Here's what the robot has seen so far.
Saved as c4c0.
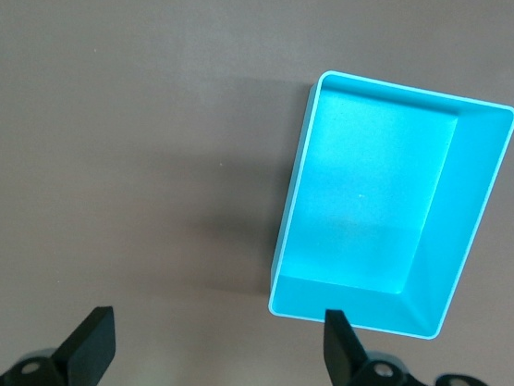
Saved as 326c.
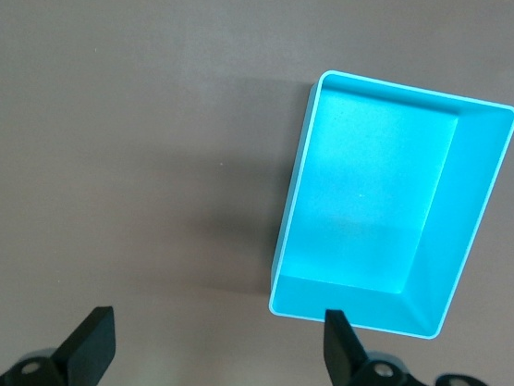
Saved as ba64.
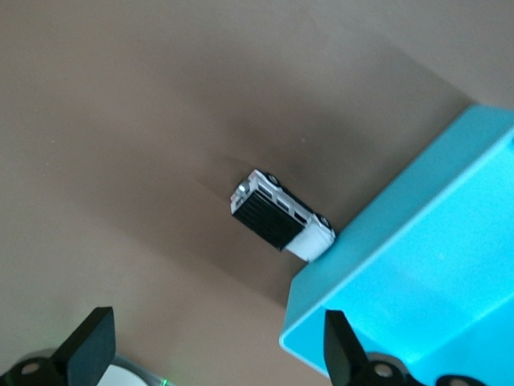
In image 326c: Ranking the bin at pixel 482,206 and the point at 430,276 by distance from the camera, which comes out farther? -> point at 430,276
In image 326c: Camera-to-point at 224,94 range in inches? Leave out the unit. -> 19.9
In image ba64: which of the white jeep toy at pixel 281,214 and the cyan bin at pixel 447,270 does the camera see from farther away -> cyan bin
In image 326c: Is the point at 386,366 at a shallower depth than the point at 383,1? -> yes
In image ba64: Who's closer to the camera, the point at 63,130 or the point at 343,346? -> point at 343,346
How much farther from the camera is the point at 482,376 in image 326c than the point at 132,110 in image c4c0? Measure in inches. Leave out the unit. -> 5.2
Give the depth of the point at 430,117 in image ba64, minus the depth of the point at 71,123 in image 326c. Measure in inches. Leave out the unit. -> -5.4
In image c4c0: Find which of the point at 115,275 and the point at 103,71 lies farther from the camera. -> point at 115,275
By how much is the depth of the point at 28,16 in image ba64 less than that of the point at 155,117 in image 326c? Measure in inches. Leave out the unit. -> 5.6
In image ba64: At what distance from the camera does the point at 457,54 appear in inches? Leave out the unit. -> 13.6
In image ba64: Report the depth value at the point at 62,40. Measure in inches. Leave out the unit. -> 14.8
